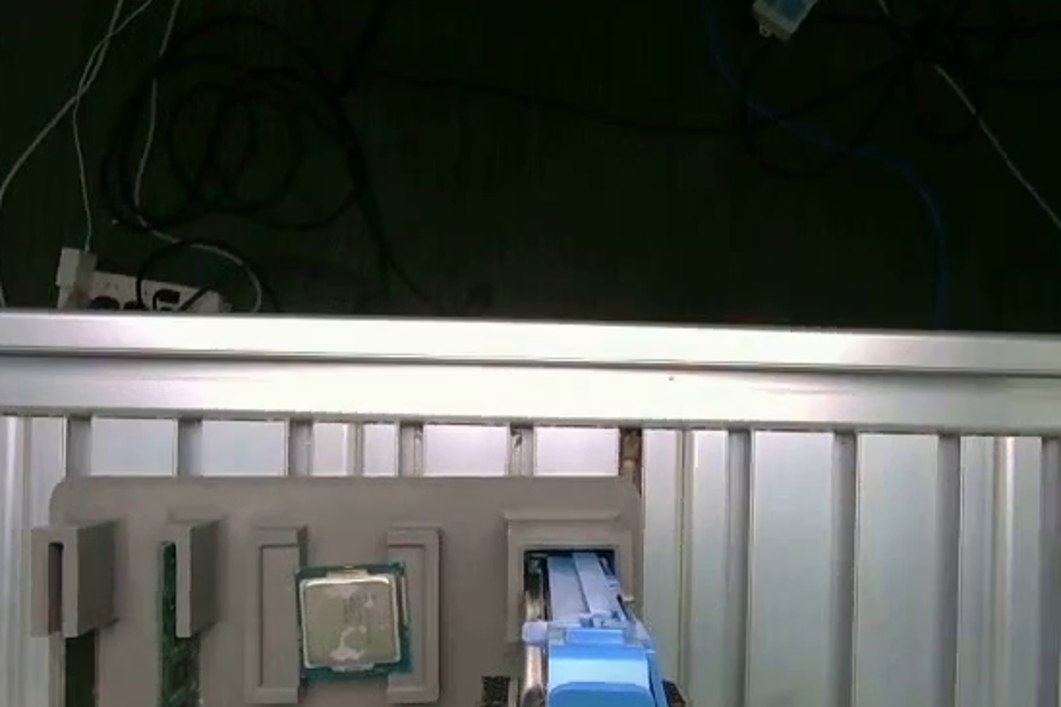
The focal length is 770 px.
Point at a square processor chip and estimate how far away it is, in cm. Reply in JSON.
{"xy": [352, 609], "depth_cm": 25.4}
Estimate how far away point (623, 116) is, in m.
1.109
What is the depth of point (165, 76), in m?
1.100
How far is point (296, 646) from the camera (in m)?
0.256
